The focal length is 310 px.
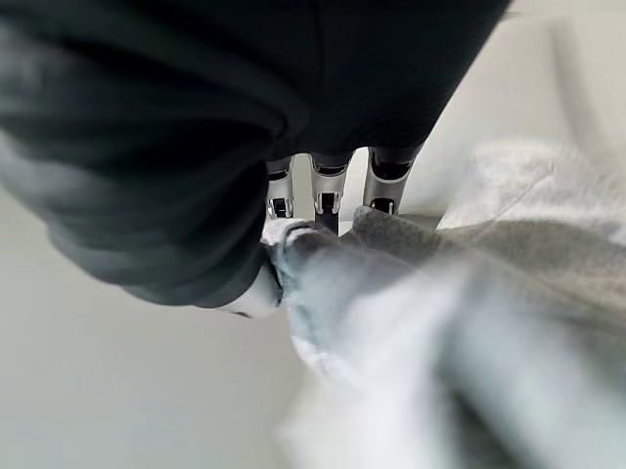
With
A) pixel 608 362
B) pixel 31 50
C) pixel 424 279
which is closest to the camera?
pixel 31 50

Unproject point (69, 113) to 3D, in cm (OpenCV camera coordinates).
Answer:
(-3.2, -1.9, 4.3)

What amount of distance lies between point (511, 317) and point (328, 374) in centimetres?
6.9

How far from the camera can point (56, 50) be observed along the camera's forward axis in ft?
0.122

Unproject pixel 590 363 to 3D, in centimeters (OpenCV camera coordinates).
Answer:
(8.6, 3.4, 9.0)

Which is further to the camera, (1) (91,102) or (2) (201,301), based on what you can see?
(2) (201,301)

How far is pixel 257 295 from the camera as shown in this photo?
11.9 cm

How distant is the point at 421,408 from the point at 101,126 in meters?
0.137

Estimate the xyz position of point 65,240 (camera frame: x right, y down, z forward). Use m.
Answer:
(-0.051, -0.002, 0.068)

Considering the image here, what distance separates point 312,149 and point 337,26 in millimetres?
39

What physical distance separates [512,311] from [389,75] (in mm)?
95

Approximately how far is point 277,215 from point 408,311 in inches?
3.08

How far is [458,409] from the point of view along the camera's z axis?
0.393 feet

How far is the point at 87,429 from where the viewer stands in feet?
1.409

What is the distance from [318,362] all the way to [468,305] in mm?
60

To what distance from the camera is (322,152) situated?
86 millimetres

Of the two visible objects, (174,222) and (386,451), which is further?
(386,451)

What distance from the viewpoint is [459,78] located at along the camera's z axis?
71mm

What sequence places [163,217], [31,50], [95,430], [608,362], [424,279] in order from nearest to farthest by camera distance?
[31,50] < [163,217] < [608,362] < [424,279] < [95,430]

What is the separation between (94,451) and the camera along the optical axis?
41.5 cm

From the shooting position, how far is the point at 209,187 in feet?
0.208

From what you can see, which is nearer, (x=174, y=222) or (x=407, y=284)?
(x=174, y=222)

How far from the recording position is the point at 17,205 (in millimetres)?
524
